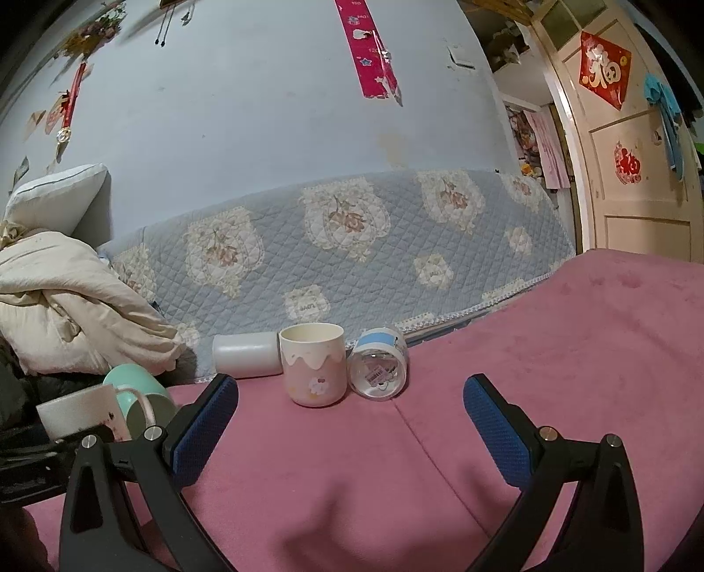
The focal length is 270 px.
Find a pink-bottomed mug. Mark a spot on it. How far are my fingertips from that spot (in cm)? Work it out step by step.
Where the fingertips would meet: at (354, 371), depth ≈ 12.9 cm
Pink-bottomed mug: at (313, 362), depth ≈ 29.7 cm
Ahead = object depth - fingertip depth = 29.7 - 12.9 = 16.8 cm
Right of the fingertips ≈ -4.4 cm
Down from the fingertips ≈ 3.7 cm
Distance = sqrt(ahead^2 + right^2 + down^2) = sqrt(16.8^2 + (-4.4)^2 + 3.7^2) = 17.8 cm
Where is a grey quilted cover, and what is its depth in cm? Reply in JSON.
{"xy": [416, 251], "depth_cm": 58.7}
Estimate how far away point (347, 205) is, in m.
0.578
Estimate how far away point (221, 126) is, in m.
0.566
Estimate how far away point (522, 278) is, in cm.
58.4
